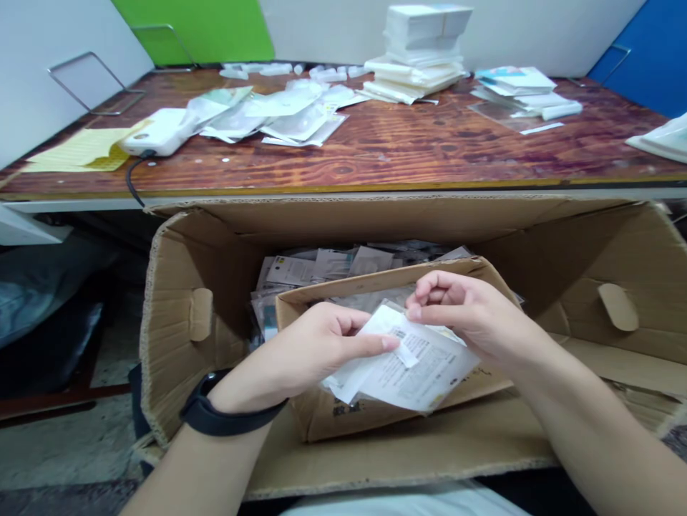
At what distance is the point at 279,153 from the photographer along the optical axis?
368mm

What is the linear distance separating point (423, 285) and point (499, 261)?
517mm

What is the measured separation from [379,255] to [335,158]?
0.28m

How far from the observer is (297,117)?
0.38m

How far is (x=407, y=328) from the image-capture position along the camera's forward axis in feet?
0.61

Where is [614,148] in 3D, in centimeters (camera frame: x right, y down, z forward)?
(45.5, -24.3, 33.0)

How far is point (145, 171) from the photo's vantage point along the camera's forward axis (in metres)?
0.35

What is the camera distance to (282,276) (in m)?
0.55

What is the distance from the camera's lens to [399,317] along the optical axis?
0.19 meters

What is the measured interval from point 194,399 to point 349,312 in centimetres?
12.0

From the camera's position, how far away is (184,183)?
0.34 metres

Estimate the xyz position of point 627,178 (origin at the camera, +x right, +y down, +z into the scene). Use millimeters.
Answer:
(427, -158, 295)

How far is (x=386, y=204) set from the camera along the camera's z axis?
25.9 cm

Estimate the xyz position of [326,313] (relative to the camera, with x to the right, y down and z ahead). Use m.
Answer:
(-0.012, 0.058, 0.179)

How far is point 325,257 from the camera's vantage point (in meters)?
0.57

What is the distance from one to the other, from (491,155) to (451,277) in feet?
1.04

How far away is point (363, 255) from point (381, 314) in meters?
0.35
